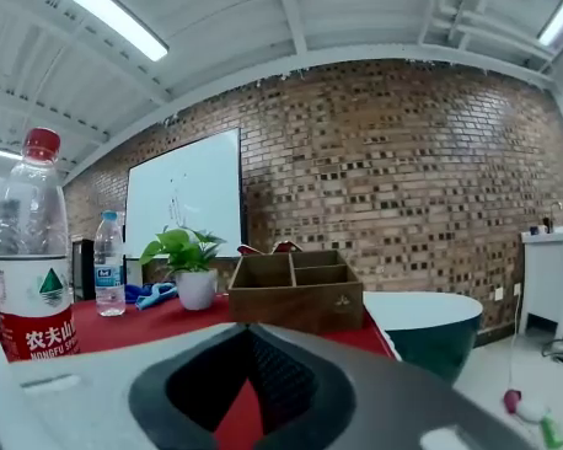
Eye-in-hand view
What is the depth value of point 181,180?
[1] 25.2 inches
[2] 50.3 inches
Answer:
2
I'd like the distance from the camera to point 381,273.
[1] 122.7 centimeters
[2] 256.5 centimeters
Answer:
1
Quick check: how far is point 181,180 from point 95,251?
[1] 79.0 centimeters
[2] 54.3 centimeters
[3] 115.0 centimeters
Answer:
3
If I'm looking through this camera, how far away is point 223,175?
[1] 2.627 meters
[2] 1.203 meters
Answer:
2
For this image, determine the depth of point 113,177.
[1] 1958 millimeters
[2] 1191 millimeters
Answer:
1
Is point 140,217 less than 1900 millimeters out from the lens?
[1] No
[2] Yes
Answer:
2
